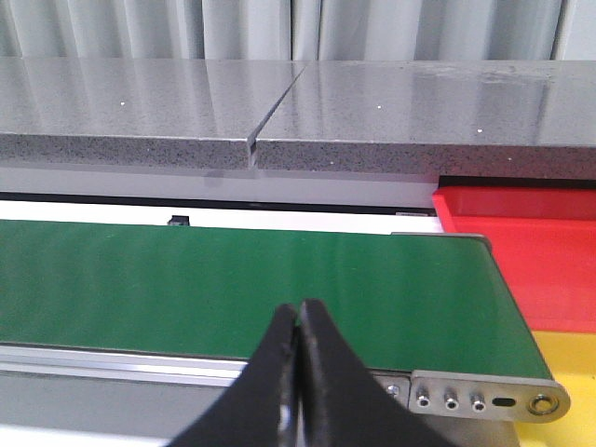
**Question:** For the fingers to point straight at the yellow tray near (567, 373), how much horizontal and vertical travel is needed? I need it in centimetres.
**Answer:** Translate 19.1 cm to the right and 15.3 cm down.

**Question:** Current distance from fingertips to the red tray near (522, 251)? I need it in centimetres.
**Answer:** Distance is 43.5 cm.

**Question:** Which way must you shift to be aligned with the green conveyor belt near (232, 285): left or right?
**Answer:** Hmm, left.

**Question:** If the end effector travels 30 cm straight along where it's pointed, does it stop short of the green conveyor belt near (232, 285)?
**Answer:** Nope

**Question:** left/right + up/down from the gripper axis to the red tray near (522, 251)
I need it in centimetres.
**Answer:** To center the red tray near (522, 251) on the tool axis, the gripper moves 23.2 cm to the right and 13.7 cm down.

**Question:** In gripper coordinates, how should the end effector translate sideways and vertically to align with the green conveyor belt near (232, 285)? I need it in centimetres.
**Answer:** The alignment correction needed for the green conveyor belt near (232, 285) in the gripper's own frame is 4.8 cm to the left and 8.9 cm down.

